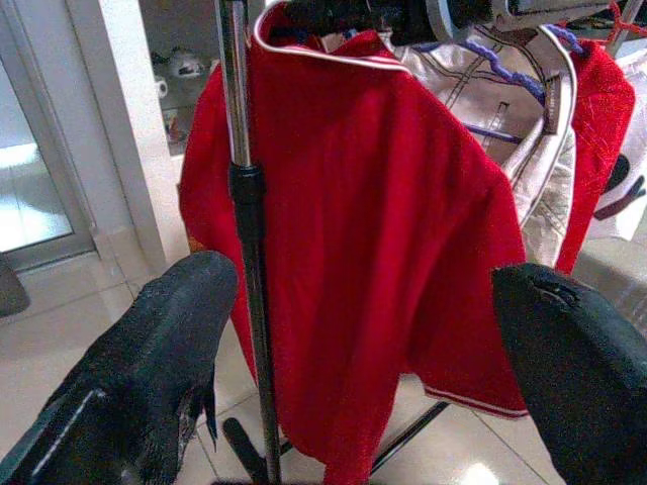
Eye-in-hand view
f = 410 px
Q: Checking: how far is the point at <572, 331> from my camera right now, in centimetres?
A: 7.1 centimetres
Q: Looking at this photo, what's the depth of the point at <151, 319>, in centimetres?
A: 6.7 centimetres
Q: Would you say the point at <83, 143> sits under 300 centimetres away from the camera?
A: yes
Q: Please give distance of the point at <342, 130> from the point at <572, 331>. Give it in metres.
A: 0.268 metres
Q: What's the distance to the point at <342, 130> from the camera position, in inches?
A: 12.5 inches
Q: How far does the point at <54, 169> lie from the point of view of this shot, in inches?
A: 43.6 inches
